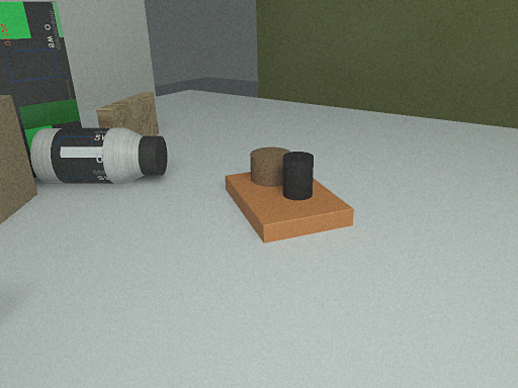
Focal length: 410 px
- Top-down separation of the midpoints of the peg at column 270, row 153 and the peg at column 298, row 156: 3 cm
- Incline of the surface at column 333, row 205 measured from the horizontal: 0 degrees
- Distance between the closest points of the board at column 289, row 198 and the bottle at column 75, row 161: 5 cm
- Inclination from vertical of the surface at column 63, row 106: 0 degrees
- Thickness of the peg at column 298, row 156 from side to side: 2 cm
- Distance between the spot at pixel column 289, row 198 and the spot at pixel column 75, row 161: 16 cm
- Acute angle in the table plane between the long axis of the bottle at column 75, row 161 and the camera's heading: 86 degrees
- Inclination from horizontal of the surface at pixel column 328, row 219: 89 degrees
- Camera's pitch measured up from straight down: 66 degrees
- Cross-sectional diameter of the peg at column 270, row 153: 3 cm
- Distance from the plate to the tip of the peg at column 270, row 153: 2 cm
